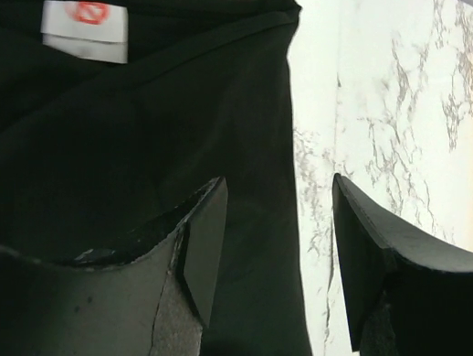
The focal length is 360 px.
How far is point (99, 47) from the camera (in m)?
0.159
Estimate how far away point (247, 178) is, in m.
0.201
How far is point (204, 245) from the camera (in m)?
0.105
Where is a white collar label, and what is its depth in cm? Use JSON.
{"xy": [85, 28], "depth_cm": 15.5}
